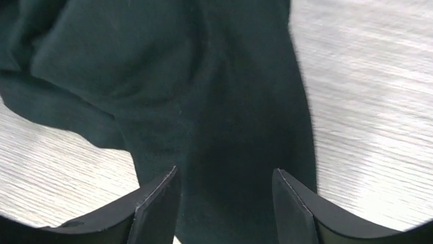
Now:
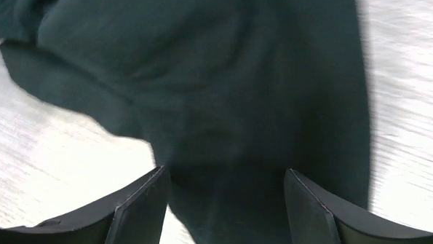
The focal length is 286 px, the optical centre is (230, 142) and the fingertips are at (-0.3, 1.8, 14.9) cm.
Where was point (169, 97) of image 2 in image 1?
[143, 111]
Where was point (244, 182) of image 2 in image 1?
[209, 178]
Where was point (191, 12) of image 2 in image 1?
[155, 41]
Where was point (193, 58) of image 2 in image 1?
[160, 78]
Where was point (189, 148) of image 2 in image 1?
[161, 153]
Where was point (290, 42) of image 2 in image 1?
[238, 60]
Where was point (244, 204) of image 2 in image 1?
[211, 196]
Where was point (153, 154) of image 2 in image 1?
[133, 162]
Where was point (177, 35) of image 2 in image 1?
[145, 60]
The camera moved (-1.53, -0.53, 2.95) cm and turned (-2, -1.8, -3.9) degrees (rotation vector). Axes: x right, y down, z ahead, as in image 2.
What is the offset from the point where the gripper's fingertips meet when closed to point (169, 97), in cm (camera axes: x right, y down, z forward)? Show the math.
Same point in image 1: (143, 111)
Lens distortion: small
With the camera's turn undone = (143, 111) rotated by (2, 1.8, 3.9) degrees = (155, 96)
Parallax in x = 155 − 169 = -14 px
Pixels from centre = 155 − 230 = -75 px
Depth = (focal length × move right − pixels from centre × move ahead) ÷ parallax = (286 × (-1.53) − (-75) × 2.95) ÷ (-14) = (-437.58 − (-221.25)) ÷ (-14) = -216.33 ÷ (-14) = 15.5 cm
Right of the camera = (x − centre x) × depth ÷ focal length = (169 − 230) × 15.5 ÷ 286 = -3.3 cm
Down from the camera = (y − centre y) × depth ÷ focal length = (97 − 142) × 15.5 ÷ 286 = -2.4 cm
From the fingertips = (right, down, depth) − fingertips = (-3.3, -2.4, 15.5) − (-0.3, 1.8, 14.9) = (-3.0, -4.2, 0.6) cm
Between the fingers? no
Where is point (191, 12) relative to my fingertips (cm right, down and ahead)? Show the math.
Same point in image 1: (155, 41)
Lens distortion: small
With the camera's turn undone = (155, 41) rotated by (2, 1.8, 3.9) degrees = (171, 26)
Parallax in x = 171 − 191 = -20 px
Pixels from centre = 171 − 230 = -59 px
Depth = (focal length × move right − pixels from centre × move ahead) ÷ parallax = (286 × (-1.53) − (-59) × 2.95) ÷ (-20) = (-437.58 − (-174.05)) ÷ (-20) = -263.53 ÷ (-20) = 13.2 cm
Right of the camera = (x − centre x) × depth ÷ focal length = (191 − 230) × 13.2 ÷ 286 = -1.8 cm
Down from the camera = (y − centre y) × depth ÷ focal length = (12 − 142) × 13.2 ÷ 286 = -6.0 cm
From the fingertips = (right, down, depth) − fingertips = (-1.8, -6.0, 13.2) − (-0.3, 1.8, 14.9) = (-1.5, -7.8, -1.7) cm
Between the fingers? no
